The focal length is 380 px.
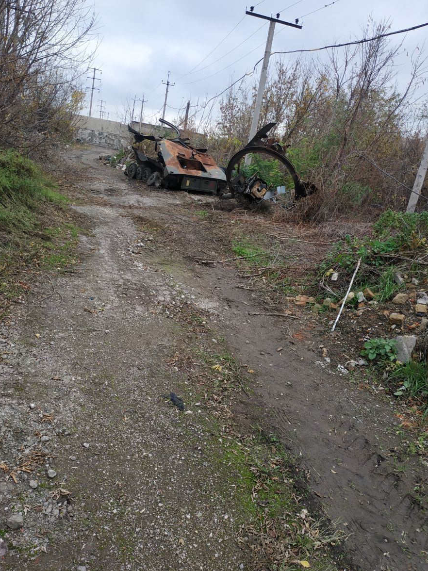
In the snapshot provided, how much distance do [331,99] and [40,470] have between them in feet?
47.9

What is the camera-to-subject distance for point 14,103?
6.82 meters

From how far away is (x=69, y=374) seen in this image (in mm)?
3206

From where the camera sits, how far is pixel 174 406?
316cm

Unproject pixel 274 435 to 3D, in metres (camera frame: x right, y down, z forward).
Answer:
(0.49, 1.19, 3.06)

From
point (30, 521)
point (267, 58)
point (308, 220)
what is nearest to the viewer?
point (30, 521)

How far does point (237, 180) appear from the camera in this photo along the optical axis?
1133 centimetres

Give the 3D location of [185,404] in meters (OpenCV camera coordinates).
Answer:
(-0.24, 0.99, 3.22)

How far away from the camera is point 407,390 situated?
12.3 feet

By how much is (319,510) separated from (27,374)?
2.36 m

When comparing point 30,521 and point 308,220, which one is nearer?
point 30,521

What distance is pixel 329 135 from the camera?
10861 millimetres

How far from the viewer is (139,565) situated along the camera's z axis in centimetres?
199

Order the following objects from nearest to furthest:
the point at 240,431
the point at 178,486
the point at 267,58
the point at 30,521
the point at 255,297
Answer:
the point at 30,521 → the point at 178,486 → the point at 240,431 → the point at 255,297 → the point at 267,58

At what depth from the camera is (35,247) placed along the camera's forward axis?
513cm

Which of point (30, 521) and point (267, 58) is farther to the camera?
point (267, 58)

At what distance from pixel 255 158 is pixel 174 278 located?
7.68 metres

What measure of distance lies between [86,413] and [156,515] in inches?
37.1

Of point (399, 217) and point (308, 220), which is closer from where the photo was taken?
point (399, 217)

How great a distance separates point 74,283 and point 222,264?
269 cm

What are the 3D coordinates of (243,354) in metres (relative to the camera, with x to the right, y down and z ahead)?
(0.32, 0.74, 4.14)

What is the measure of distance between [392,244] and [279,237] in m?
2.76

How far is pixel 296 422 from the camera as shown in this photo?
128 inches
